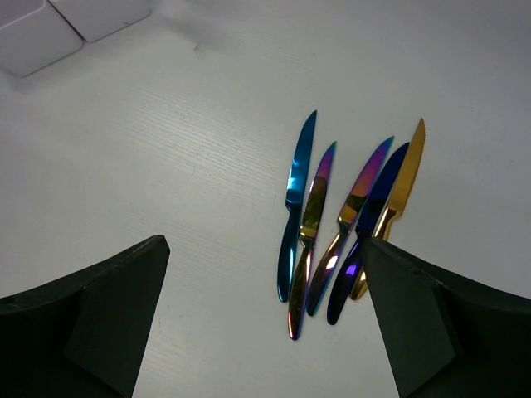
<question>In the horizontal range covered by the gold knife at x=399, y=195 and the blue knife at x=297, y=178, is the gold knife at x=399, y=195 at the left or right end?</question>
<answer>Right</answer>
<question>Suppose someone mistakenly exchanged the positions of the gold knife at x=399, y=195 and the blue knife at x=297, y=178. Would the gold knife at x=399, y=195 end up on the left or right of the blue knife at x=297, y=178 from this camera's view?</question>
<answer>Left</answer>
